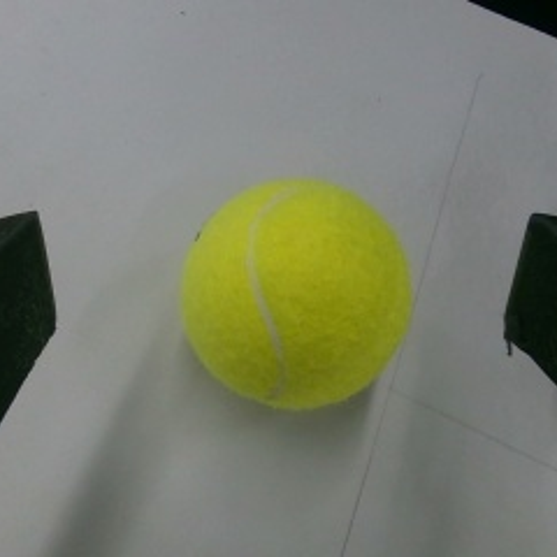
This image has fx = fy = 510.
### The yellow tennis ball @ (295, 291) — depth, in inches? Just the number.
4.7

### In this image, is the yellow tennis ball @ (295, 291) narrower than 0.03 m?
no

